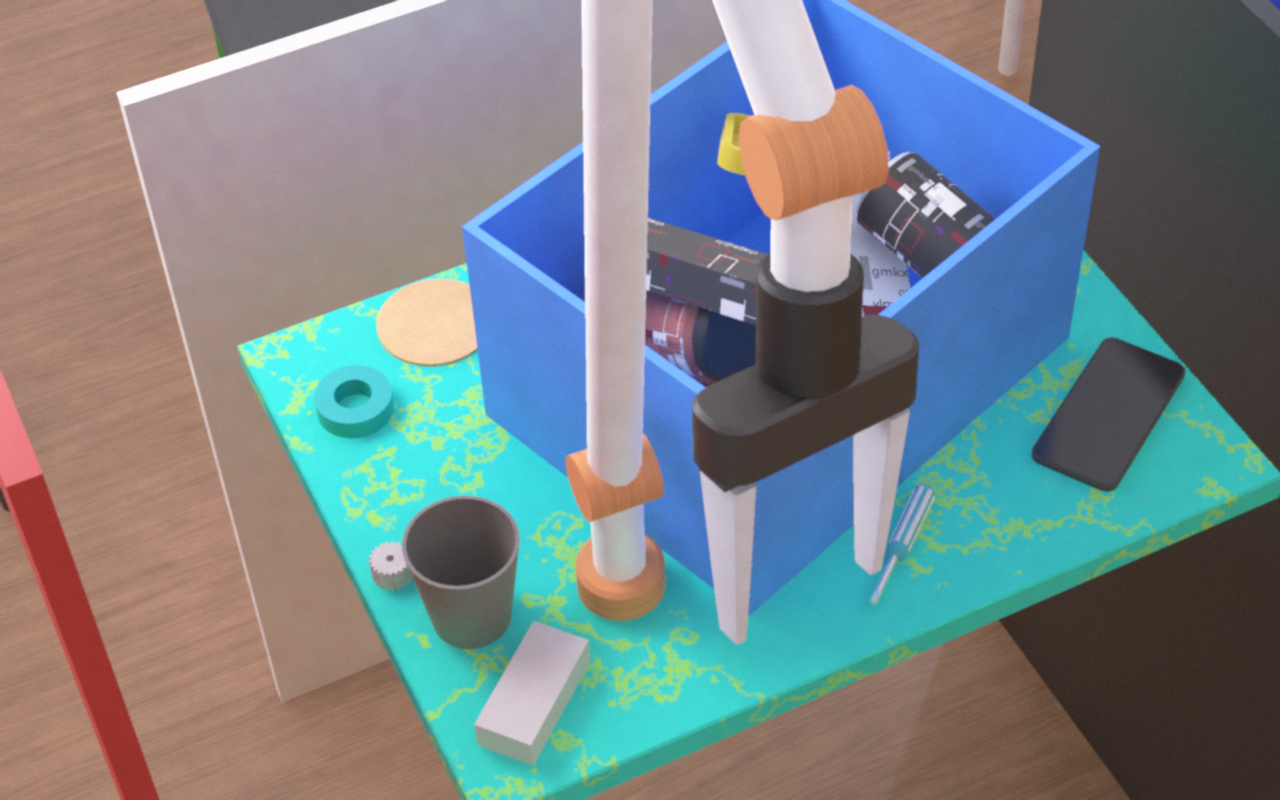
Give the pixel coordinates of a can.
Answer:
[920,214]

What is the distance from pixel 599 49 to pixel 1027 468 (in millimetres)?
701

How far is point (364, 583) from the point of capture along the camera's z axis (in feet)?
5.91

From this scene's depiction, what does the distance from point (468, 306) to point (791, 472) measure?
16.59 inches

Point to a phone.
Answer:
[1108, 414]

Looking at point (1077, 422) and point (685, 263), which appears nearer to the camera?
point (685, 263)

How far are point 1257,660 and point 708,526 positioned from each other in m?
1.14

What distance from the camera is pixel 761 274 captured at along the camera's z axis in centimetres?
117.4

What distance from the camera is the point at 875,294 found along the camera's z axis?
1.86 m

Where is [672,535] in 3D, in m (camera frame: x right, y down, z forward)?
(0.025, 0.106, 1.786)

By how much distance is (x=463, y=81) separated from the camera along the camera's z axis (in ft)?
7.20

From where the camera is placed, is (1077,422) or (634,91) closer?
(634,91)

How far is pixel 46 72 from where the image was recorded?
352.5 centimetres

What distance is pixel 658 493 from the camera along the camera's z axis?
5.510 ft

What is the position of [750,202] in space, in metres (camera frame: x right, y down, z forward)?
(0.098, -0.175, 2.031)

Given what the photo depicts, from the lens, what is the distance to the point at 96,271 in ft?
10.62

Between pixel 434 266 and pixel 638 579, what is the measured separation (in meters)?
0.69

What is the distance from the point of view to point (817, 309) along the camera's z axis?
115.8 cm

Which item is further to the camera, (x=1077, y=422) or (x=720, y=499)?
(x=1077, y=422)
